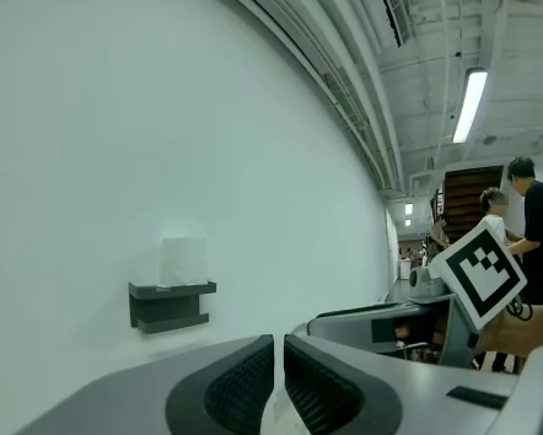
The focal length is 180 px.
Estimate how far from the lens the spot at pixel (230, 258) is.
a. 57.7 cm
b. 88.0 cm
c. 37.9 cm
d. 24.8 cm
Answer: a.
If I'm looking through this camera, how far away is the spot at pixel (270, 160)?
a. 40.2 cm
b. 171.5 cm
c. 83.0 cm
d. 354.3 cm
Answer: c.
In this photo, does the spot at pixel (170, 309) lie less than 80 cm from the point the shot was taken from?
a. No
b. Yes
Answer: b.
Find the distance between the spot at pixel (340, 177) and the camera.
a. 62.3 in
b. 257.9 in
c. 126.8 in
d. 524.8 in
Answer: a.
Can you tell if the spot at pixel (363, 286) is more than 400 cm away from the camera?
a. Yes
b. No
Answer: b.
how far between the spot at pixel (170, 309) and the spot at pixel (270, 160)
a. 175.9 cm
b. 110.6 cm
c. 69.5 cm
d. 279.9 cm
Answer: c.
